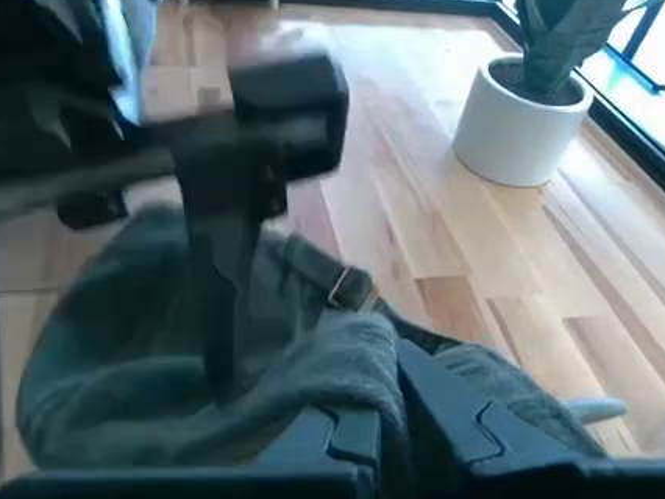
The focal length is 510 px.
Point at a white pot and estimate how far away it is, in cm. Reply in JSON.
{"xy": [514, 136], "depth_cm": 39.5}
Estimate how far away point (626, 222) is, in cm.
40.8
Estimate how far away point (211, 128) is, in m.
0.14
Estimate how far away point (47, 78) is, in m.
0.14
